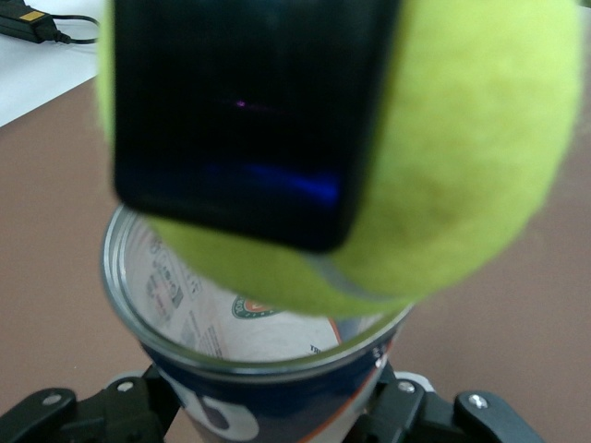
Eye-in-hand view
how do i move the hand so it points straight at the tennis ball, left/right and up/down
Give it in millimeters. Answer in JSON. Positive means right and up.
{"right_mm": 39, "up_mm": 90}
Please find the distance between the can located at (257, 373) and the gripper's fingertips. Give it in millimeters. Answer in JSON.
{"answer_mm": 88}
